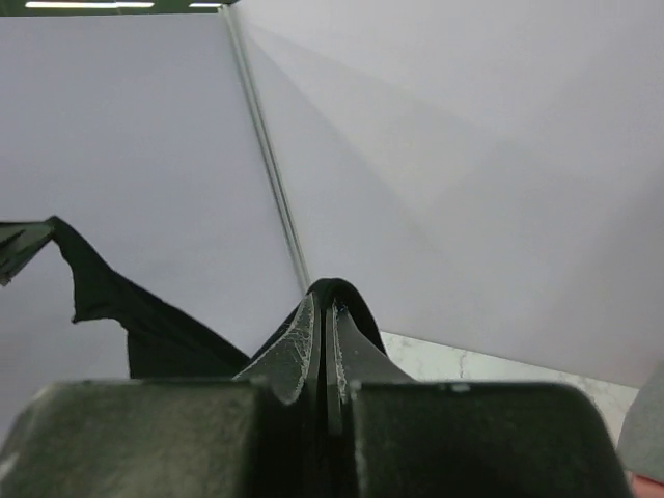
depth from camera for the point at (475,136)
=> around 77.2 cm
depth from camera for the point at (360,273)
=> around 113.6 cm
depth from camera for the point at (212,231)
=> around 105.7 cm
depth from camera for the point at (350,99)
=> around 91.6 cm
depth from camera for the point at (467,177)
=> around 81.7 cm
